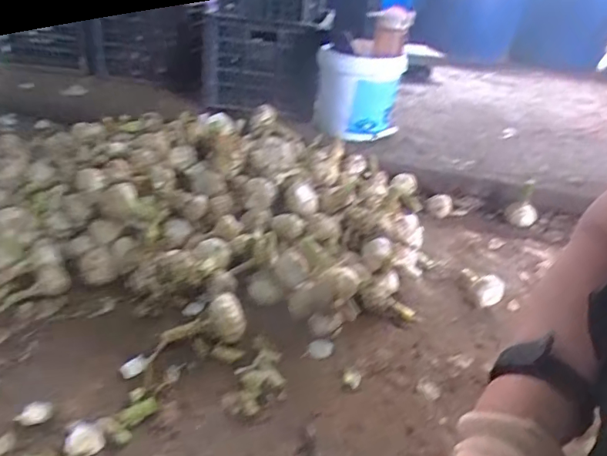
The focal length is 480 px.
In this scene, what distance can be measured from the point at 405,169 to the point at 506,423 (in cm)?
91.5

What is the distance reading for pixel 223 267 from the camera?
0.82m

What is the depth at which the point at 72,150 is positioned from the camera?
3.807 feet

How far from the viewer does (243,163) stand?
1015 millimetres

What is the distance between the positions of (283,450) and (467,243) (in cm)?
63.7

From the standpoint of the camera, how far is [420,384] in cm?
66.9

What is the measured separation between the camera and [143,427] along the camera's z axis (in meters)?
0.59

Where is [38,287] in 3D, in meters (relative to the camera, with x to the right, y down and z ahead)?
(-0.427, 0.096, 0.771)

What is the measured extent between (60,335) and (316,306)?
396 millimetres

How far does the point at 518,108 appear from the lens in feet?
5.33

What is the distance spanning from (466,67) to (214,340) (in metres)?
1.78

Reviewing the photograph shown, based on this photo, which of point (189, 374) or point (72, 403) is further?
point (189, 374)

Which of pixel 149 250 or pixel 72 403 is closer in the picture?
pixel 72 403

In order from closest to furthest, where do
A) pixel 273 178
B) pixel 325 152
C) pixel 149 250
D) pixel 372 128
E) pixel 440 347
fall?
pixel 440 347 < pixel 149 250 < pixel 273 178 < pixel 325 152 < pixel 372 128

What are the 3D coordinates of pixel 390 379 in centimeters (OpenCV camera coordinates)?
(12.3, 21.5, 67.7)

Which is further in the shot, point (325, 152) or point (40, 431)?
point (325, 152)

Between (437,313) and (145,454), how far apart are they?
0.50 meters

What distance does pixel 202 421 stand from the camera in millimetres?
602

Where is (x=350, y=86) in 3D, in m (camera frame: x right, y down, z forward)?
(0.117, -0.350, 1.183)

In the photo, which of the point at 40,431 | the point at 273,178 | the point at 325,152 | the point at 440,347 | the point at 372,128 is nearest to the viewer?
the point at 40,431

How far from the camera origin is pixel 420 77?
6.115 ft

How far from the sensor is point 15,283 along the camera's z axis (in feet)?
2.51

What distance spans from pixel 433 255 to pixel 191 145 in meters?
0.60
